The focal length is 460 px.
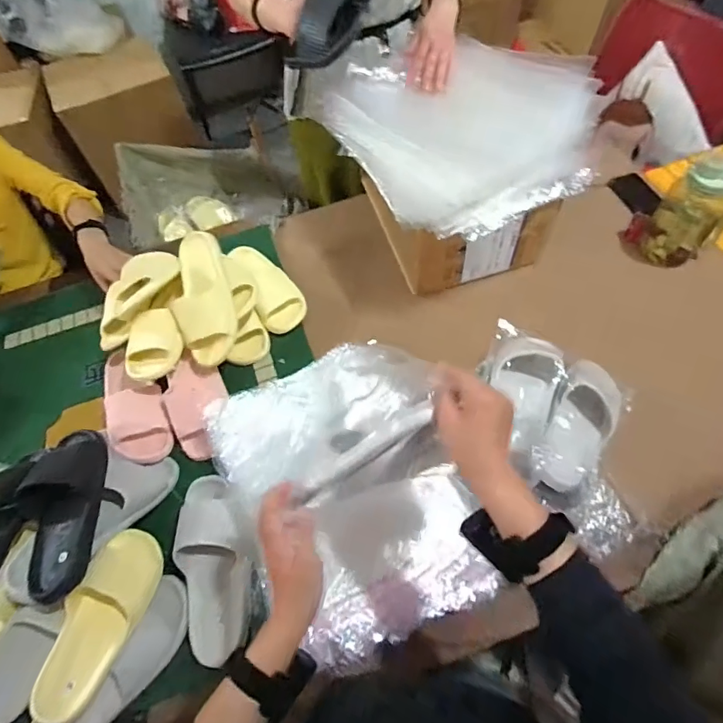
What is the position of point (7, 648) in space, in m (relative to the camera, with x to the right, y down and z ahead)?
(-0.488, 0.396, 0.641)

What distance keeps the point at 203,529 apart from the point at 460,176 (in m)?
0.69

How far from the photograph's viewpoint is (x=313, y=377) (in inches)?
32.94

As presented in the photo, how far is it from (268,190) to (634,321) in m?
1.01

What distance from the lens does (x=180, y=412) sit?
2.649 feet

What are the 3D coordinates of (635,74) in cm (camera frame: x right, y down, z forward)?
(69.3, -72.6, 117.7)

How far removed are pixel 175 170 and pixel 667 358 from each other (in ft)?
4.50

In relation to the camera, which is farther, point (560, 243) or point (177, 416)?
point (560, 243)

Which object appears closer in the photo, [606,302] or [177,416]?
[177,416]

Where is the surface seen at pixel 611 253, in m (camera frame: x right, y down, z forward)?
(0.532, -0.229, 0.989)

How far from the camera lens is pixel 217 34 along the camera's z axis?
1859 mm

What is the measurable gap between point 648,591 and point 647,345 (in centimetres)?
47.4

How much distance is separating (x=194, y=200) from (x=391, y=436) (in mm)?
1084

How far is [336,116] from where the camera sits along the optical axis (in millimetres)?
884

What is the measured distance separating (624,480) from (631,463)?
36 mm

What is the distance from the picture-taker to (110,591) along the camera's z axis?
61.6cm

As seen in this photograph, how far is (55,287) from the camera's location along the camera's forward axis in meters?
1.09

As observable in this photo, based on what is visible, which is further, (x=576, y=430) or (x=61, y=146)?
(x=61, y=146)

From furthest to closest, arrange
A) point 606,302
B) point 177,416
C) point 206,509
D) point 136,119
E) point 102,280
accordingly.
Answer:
point 136,119
point 606,302
point 102,280
point 177,416
point 206,509

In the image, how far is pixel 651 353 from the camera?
932 mm

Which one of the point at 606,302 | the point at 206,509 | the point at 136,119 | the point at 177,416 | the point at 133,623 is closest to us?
the point at 133,623

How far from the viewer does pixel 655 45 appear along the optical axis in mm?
1133

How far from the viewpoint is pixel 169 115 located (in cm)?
174.8
